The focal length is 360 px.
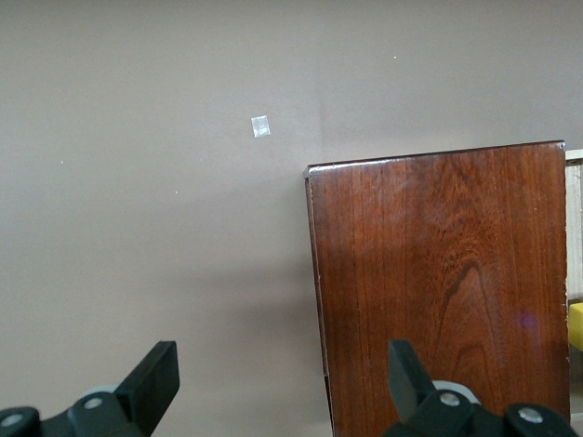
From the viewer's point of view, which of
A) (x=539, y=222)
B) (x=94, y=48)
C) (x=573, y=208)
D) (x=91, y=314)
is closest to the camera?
(x=539, y=222)

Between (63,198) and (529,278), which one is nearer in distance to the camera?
(529,278)

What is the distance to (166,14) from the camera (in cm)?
53.8

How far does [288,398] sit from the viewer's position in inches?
23.45

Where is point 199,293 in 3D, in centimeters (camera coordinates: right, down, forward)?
(-14.8, 12.1, 57.9)

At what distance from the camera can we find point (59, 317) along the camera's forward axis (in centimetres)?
58.3

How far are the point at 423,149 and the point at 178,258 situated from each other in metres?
0.421

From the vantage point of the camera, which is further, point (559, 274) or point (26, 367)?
point (26, 367)

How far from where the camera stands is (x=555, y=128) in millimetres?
553

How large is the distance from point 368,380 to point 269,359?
25.2 cm

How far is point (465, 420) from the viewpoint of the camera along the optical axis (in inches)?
3.72

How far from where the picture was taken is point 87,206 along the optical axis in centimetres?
56.6

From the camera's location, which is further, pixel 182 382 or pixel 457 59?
pixel 182 382

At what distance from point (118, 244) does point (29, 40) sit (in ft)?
1.079

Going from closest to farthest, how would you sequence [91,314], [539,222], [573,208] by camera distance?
[539,222] → [573,208] → [91,314]

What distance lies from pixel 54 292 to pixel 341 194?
1.665 feet

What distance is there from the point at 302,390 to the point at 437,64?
56.2cm

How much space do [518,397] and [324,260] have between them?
25.9cm

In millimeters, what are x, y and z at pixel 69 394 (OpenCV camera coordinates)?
(-371, 294, 595)

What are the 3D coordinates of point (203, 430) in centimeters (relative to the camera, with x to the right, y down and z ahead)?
(-15.0, 36.0, 60.1)

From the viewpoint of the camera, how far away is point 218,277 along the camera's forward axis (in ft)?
1.892

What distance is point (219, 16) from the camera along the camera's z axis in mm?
538

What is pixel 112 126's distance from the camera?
554 millimetres
